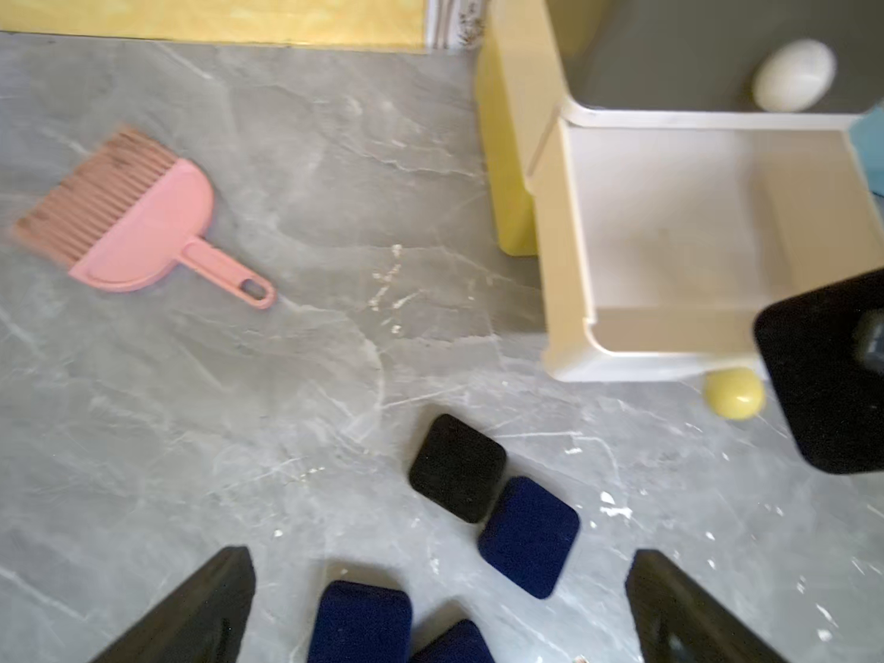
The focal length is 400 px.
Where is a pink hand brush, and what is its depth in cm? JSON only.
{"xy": [123, 218], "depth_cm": 31.1}
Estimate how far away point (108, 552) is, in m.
0.252
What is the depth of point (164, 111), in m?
0.358
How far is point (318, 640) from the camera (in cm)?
23.1
